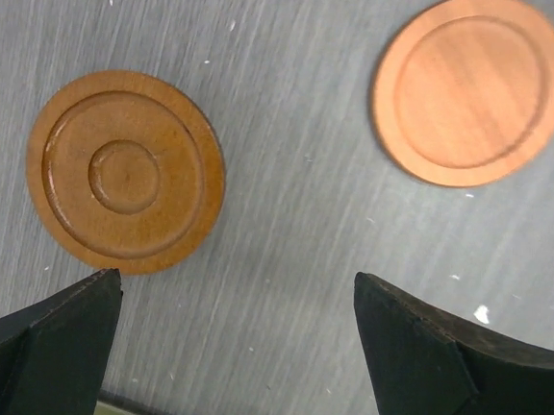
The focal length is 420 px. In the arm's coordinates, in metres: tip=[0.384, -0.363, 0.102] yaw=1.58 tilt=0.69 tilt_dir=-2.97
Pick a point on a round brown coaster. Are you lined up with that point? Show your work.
Round brown coaster: at (125, 159)
Where the gripper would land if it went straight down: (258, 233)
Gap right in the picture ~ -0.071 m
Gap up in the picture ~ 0.040 m
Picture right, in the arm's axes = (cos(yaw), sin(yaw)) = (cos(1.58), sin(1.58)) = (-0.009, 1.000)
Picture up, in the arm's axes = (-sin(yaw), cos(yaw)) = (-1.000, -0.009)
Move = gap right * picture right + gap up * picture up = -0.071 * (-0.009, 1.000) + 0.040 * (-1.000, -0.009) = (-0.039, -0.071) m
Goal = tip + move = (0.384, -0.363) + (-0.039, -0.071) = (0.345, -0.434) m
Length of the move = sqrt((-0.039)**2 + (-0.071)**2) = 0.081 m
Lined up (within 0.02 m)? 0.081 >= 0.02, so no
